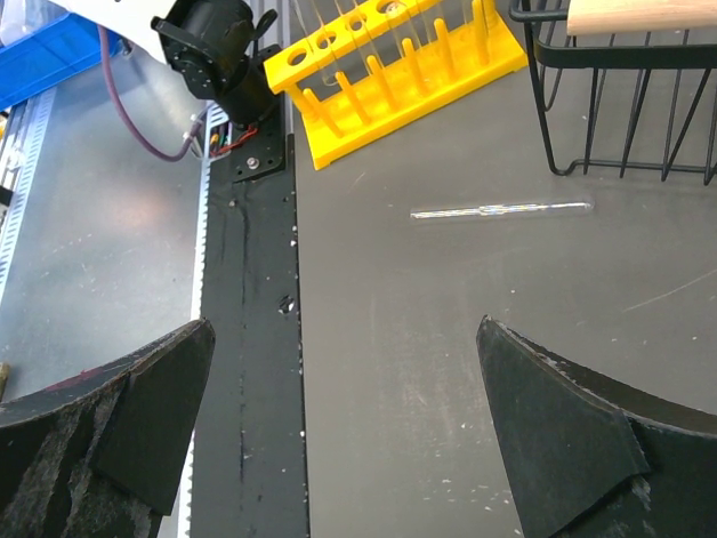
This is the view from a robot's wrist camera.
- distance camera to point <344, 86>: 418 mm
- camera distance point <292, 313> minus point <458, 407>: 85 mm
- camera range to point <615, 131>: 369 mm
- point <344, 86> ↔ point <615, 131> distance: 239 mm
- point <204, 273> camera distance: 487 mm
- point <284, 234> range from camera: 466 mm
